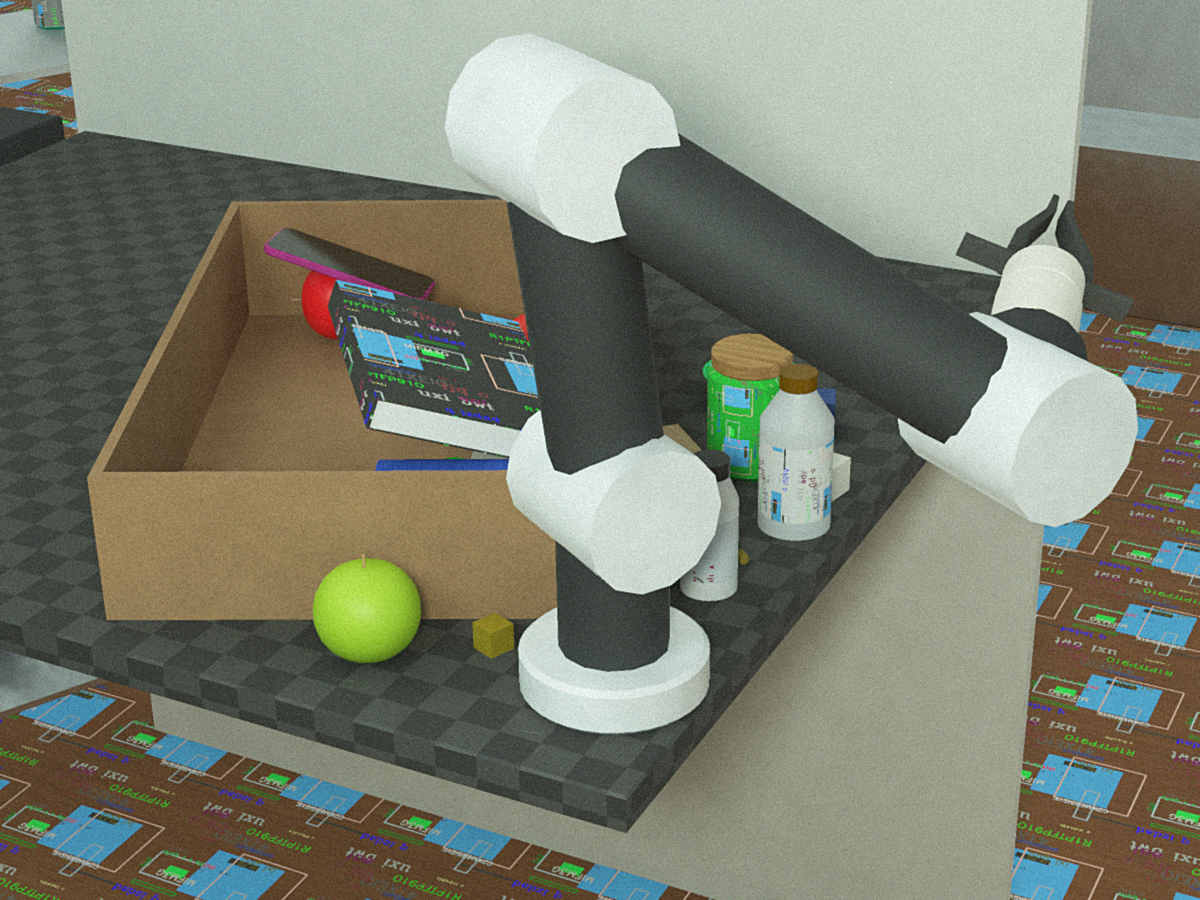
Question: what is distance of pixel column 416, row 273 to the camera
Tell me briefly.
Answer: Approximately 201 cm.

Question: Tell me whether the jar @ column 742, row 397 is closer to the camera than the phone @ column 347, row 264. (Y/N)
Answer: Y

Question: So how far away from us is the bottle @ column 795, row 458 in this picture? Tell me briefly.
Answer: Estimated at 163 cm.

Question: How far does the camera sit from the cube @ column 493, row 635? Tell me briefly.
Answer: 150 cm or so.

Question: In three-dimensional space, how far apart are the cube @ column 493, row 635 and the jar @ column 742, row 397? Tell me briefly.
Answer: roughly 34 cm

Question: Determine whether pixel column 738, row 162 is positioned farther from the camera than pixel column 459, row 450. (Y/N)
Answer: Y

